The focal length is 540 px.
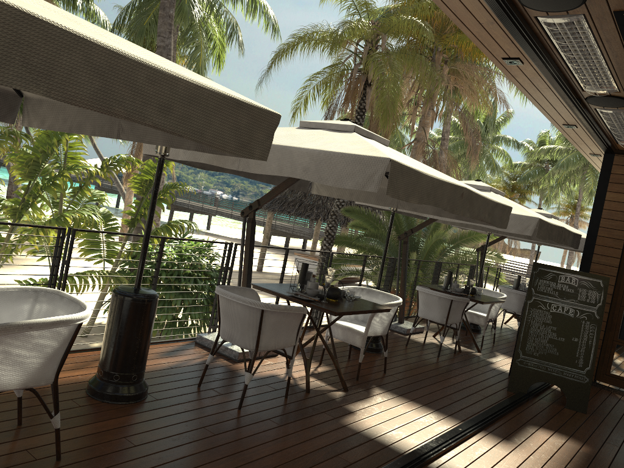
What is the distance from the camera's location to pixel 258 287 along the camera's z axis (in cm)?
468

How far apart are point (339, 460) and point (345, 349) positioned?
2.78m

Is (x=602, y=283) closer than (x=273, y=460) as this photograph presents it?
No

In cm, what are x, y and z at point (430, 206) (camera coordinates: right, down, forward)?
(121, -17, 551)

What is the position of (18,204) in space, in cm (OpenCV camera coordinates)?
(-452, -30, 833)

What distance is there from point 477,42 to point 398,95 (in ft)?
26.6

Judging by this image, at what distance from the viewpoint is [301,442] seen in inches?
138

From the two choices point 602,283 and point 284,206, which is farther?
point 284,206

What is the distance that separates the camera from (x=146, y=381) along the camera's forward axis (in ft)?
13.2

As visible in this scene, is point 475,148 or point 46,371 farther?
point 475,148

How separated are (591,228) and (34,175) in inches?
316

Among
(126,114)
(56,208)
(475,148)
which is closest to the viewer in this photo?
(126,114)

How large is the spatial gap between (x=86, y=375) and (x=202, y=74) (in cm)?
2017

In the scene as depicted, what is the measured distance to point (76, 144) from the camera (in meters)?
10.5

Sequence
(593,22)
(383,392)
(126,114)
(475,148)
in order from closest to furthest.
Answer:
1. (126,114)
2. (593,22)
3. (383,392)
4. (475,148)

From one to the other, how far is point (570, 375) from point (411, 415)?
2.21 m

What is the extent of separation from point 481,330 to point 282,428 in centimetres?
614

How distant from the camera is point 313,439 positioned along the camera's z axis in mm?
3585

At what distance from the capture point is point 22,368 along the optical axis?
2.49 meters

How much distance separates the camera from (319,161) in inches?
134

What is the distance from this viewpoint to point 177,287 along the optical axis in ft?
35.4

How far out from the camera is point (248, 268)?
5.27m

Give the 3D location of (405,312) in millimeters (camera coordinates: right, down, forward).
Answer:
(2469, 2355, 14261)
